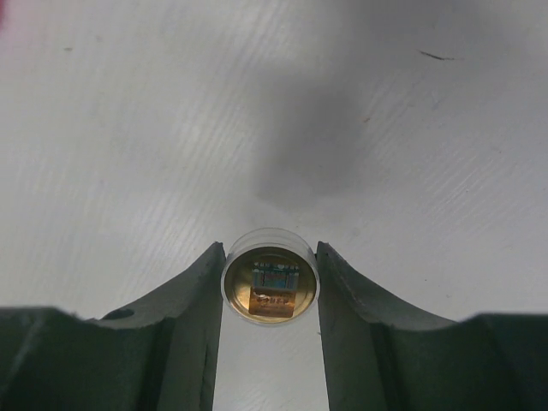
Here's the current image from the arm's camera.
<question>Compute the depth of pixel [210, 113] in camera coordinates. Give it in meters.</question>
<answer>Close to 0.160 m.</answer>
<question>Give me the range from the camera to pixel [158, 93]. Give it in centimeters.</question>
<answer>Roughly 15.8 cm.</answer>
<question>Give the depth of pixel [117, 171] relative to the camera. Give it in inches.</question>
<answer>About 7.2 in.</answer>
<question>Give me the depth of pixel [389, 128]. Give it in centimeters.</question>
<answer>Maybe 15.2 cm.</answer>
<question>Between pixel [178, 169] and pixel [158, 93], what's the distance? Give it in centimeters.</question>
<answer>Just about 3.9 cm.</answer>
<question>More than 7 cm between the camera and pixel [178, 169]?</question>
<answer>Yes</answer>
